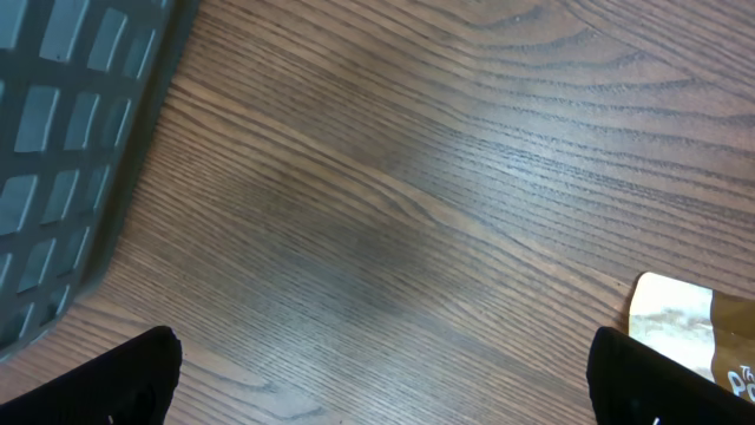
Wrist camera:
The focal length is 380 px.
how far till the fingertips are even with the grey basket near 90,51 Approx. 9.6 centimeters.
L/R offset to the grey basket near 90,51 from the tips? Left by 11.7 centimeters.
